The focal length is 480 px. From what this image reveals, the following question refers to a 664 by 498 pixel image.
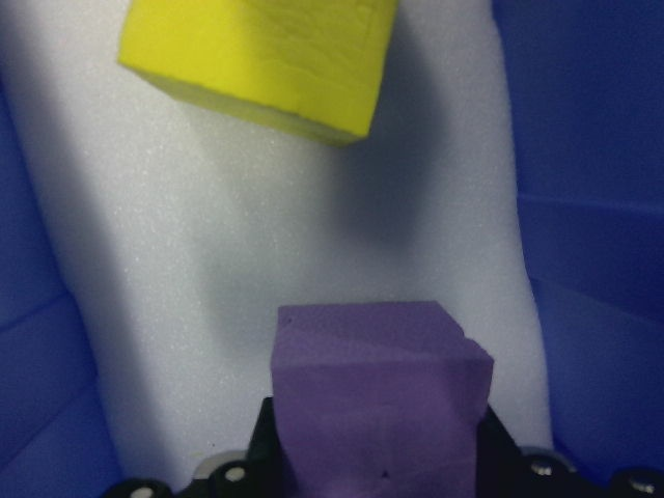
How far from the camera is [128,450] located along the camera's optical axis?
18.3cm

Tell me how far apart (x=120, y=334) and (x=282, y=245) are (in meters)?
0.07

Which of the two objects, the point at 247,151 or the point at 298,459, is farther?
the point at 247,151

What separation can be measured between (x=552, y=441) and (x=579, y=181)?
0.377 feet

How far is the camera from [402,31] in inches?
6.72

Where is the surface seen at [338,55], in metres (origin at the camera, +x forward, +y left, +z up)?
(0.110, -0.001, 0.044)

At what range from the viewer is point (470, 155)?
7.06 inches

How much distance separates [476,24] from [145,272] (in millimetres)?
150

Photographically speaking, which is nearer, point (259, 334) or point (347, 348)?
point (347, 348)

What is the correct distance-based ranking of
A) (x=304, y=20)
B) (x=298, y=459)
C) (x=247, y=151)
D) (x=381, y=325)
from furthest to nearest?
(x=247, y=151), (x=381, y=325), (x=298, y=459), (x=304, y=20)

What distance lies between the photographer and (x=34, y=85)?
16.3cm

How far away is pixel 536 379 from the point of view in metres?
0.19

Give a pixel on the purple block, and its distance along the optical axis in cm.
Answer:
(379,400), 12.7 cm

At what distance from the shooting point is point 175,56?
107mm

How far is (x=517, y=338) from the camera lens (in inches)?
7.51

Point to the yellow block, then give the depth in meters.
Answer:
[258,57], 0.108 meters

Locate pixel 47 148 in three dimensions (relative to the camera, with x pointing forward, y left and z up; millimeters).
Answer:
(166, 100, 35)

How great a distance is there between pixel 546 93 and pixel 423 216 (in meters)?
0.06

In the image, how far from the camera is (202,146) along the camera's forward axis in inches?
6.76
